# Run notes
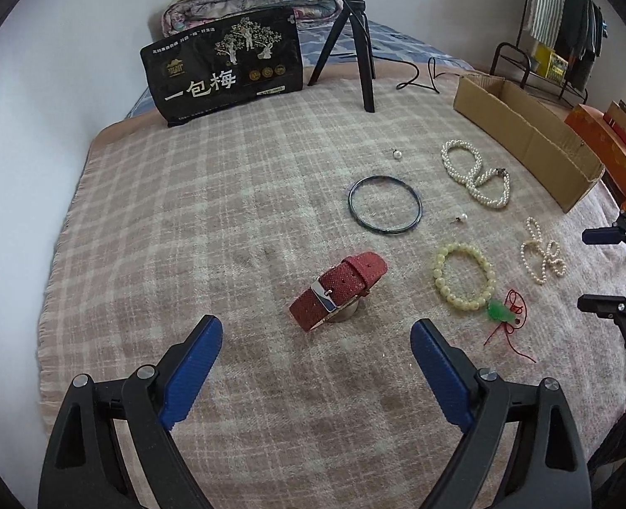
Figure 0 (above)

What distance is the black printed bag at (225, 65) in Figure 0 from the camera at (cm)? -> Around 28.0 cm.
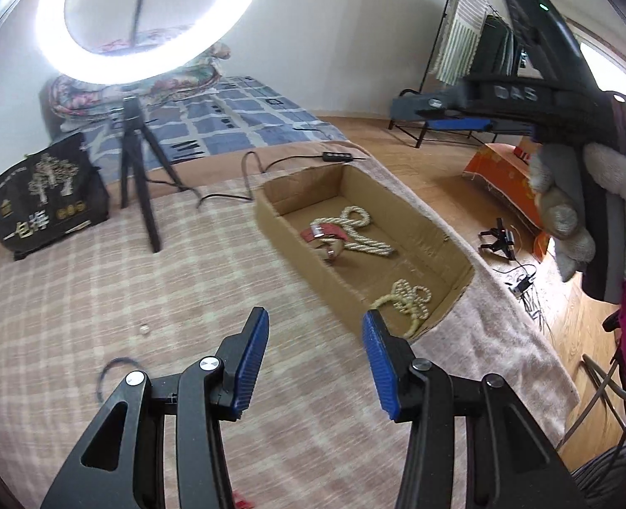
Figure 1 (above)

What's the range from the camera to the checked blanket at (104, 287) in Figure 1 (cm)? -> Around 23.5 cm.
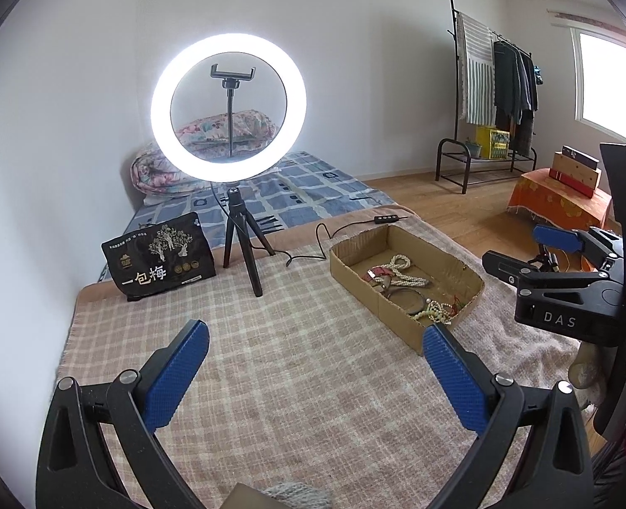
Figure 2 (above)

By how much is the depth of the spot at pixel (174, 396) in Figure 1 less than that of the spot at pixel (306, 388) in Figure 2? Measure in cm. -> 24.6 cm.
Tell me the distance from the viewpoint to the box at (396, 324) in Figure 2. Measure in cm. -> Around 35.8 cm.
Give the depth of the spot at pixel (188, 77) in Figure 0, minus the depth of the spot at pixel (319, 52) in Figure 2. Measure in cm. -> -102.9 cm.
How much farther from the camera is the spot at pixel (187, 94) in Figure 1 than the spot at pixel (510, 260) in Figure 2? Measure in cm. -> 63.3 cm.
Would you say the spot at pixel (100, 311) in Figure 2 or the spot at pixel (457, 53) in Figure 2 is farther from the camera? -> The spot at pixel (457, 53) in Figure 2.
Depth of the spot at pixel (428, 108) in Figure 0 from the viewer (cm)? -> Around 31.8 cm.
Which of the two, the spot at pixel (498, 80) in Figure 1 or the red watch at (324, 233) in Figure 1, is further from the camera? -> The red watch at (324, 233) in Figure 1.
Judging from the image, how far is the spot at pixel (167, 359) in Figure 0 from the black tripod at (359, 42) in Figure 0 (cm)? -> Around 39.6 cm.
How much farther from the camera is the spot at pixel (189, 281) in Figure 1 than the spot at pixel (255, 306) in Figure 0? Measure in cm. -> 9.1 cm.
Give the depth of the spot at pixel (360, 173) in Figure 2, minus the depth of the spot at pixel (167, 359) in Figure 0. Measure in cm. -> 181.7 cm.
